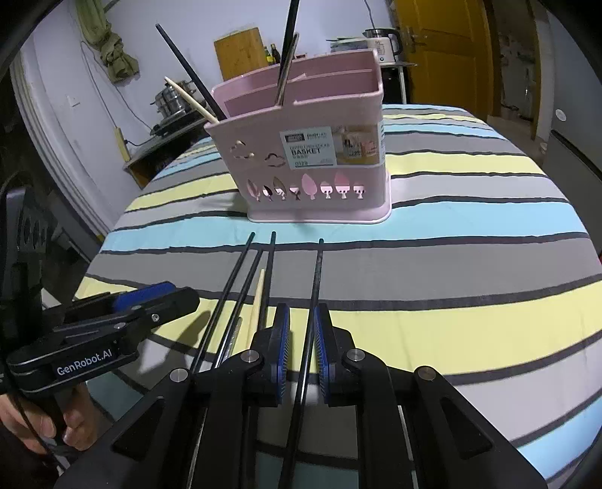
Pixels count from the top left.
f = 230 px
What's the distance to the striped cloth at [471, 233] from the camera position, in centimetres? Just the number.
15.2
What's the 3D distance the pink utensil basket at [316, 158] to the point at [292, 245], in centimetres? Just the number.
7.5
Depth-wise, which is further back, the point at [186, 404] or the pink utensil basket at [316, 158]?
pink utensil basket at [316, 158]
Along the viewing direction, how far away is the point at [355, 84], in centimetres? Just the number.
14.7
Estimate the true distance between the striped cloth at [471, 233] and the point at [311, 374]. Use centimetres. Just the number.
16.2
